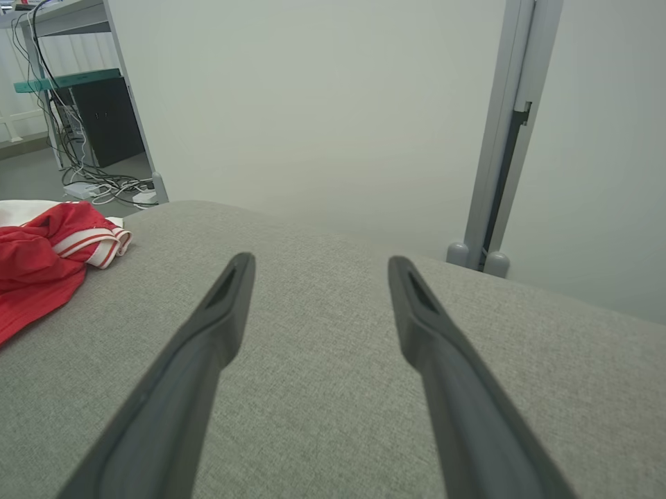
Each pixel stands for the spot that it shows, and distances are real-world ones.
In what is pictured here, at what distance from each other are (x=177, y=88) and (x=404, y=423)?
0.986 metres

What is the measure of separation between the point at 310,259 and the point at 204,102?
68.0 centimetres

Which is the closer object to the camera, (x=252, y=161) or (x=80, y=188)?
(x=252, y=161)

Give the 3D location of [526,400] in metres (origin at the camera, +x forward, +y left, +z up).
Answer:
(0.230, -0.131, -0.102)

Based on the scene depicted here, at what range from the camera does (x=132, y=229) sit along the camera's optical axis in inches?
19.25

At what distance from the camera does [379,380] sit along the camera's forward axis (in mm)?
246

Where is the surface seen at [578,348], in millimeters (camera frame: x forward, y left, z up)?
(275, -199, -81)

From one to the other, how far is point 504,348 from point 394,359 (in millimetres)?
90

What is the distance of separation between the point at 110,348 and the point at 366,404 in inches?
8.57

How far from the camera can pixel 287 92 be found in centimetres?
71.1

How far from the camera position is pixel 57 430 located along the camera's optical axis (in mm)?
220

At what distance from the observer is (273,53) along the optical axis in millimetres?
685

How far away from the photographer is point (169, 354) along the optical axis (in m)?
0.069

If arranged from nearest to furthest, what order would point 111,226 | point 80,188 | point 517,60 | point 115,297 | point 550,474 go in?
1. point 550,474
2. point 115,297
3. point 111,226
4. point 517,60
5. point 80,188

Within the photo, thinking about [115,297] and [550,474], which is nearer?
[550,474]

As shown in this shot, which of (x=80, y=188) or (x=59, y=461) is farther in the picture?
(x=80, y=188)

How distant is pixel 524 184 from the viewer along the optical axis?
552 millimetres

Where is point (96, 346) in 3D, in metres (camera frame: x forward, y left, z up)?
(0.282, 0.203, -0.083)

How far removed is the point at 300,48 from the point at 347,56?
10.5cm

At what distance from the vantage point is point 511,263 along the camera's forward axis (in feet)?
2.058

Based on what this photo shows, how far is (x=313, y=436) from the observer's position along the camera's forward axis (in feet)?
0.694

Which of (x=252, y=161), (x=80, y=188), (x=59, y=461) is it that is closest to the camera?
(x=59, y=461)

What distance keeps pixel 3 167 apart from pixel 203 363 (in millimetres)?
2610
